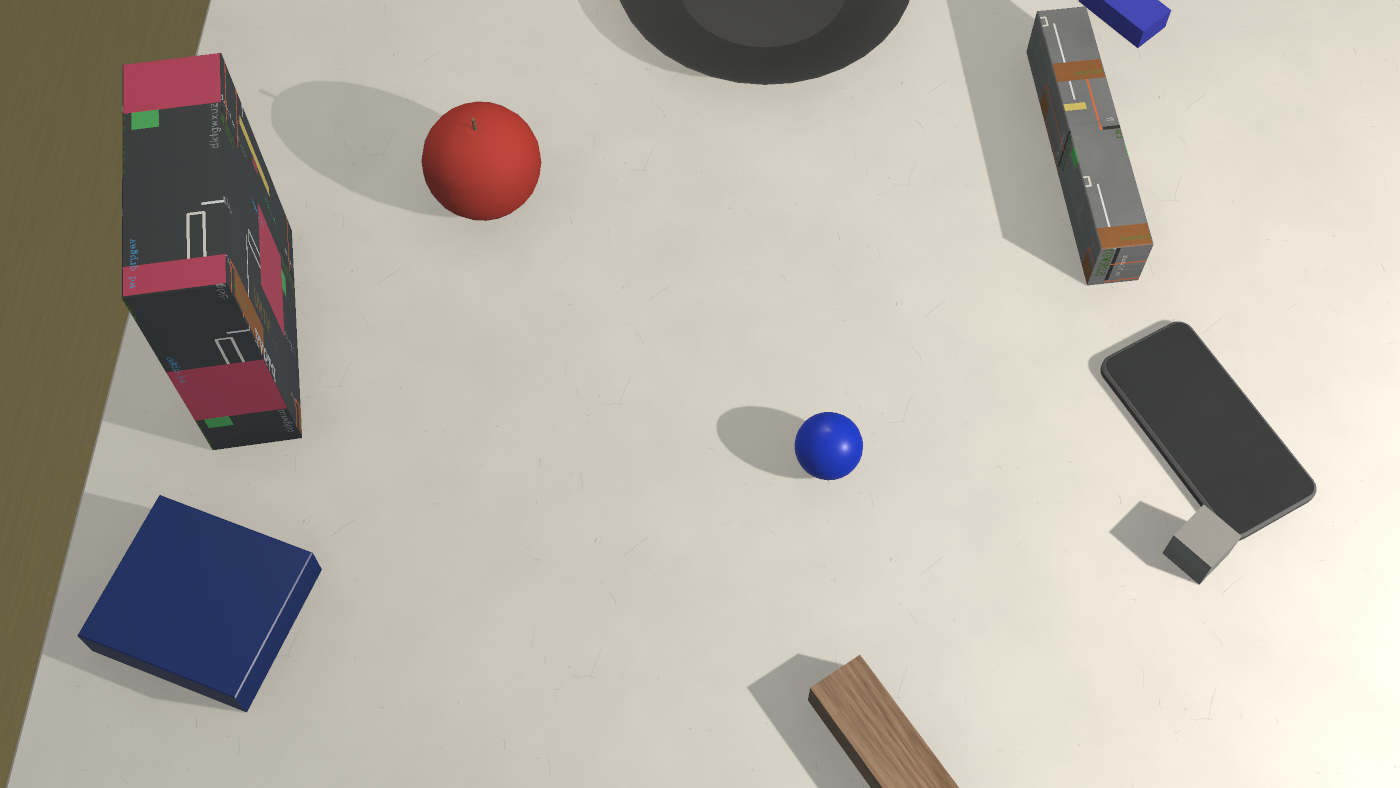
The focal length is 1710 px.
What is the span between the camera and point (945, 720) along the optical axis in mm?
1010

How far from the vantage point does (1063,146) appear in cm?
116.6

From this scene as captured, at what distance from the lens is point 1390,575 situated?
1.05m

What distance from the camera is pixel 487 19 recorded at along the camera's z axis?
4.108 ft

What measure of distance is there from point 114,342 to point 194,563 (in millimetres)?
1131

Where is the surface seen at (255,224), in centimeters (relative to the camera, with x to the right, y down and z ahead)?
(-26.9, -10.2, 103.3)

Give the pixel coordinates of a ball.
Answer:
(828, 446)

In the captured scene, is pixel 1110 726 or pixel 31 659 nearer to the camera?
pixel 1110 726

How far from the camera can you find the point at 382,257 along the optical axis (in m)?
1.16

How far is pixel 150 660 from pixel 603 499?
0.29 m

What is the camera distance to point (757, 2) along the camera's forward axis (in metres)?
1.25

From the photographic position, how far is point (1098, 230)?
1.11 meters

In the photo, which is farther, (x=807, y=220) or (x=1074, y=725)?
(x=807, y=220)

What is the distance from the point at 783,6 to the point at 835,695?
52.7 centimetres

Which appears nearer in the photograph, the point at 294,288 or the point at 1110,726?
the point at 1110,726

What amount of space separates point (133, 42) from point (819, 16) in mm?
1345

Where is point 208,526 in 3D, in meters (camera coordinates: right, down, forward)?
(-0.298, 0.080, 1.037)

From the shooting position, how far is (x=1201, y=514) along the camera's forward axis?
1.04 m
